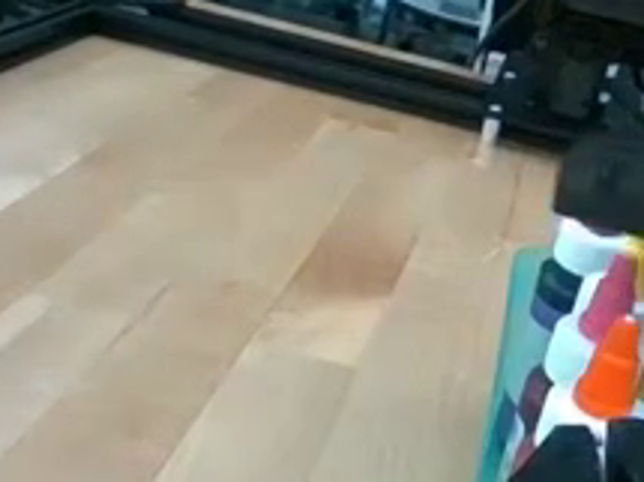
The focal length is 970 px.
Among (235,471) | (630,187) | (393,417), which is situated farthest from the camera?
(393,417)

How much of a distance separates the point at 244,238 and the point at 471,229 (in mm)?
143

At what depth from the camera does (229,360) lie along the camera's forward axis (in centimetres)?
41.5

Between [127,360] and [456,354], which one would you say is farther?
[456,354]

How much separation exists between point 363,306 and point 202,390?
10.9 cm

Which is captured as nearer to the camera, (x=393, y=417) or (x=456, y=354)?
(x=393, y=417)

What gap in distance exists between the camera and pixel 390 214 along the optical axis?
1.922 feet

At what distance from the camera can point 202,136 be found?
655 millimetres

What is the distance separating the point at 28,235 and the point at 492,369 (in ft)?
0.750

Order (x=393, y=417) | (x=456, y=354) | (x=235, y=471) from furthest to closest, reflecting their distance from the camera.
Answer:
(x=456, y=354)
(x=393, y=417)
(x=235, y=471)

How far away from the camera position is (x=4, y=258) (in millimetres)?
469

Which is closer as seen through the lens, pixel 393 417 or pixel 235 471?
pixel 235 471

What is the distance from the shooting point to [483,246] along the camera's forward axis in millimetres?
566

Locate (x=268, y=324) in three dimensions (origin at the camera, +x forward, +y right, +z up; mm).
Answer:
(449, -22, -38)

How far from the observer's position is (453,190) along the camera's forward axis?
64.1cm

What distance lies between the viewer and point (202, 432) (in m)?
0.371

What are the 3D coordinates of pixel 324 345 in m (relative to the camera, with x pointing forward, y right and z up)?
(0.439, 0.003, -0.047)

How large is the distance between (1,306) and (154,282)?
0.067 meters

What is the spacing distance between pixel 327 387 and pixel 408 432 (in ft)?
0.137

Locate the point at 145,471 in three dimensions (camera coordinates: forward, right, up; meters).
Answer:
(0.345, -0.059, -0.079)

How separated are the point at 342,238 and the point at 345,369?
0.137 metres

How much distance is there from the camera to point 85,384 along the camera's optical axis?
1.271ft

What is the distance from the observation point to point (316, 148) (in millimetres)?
668
